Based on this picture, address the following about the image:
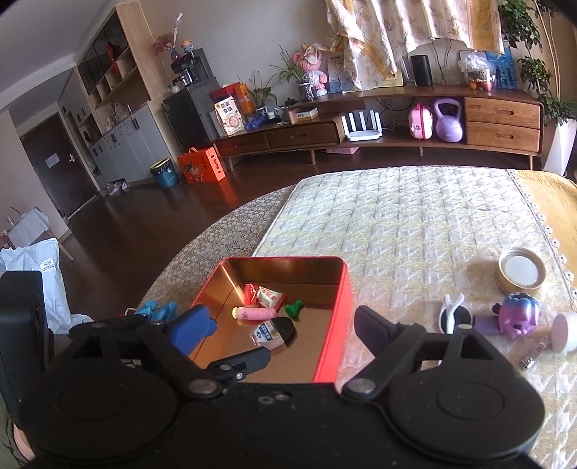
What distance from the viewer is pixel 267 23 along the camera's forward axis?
1.524 meters

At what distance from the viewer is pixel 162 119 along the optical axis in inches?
94.75

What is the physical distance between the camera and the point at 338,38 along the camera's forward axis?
132.8 cm

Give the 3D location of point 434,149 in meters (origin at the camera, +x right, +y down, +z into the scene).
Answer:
(1.009, -0.651, 1.514)

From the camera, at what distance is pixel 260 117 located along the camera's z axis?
6.711ft

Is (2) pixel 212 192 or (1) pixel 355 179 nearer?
(1) pixel 355 179

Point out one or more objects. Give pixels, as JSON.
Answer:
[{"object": "white lid", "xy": [521, 271]}, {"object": "pink cup", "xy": [564, 330]}]

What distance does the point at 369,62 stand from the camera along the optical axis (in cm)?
137.7

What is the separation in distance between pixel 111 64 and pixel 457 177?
361.4 cm

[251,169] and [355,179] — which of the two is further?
[251,169]

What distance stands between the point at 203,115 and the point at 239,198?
921mm

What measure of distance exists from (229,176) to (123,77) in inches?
75.91

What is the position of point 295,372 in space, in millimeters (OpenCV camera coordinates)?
(14, 142, 279)

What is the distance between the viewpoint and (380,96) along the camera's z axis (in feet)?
4.481

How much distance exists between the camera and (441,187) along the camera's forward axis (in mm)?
455

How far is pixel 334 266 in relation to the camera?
1.058ft

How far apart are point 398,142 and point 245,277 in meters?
1.489
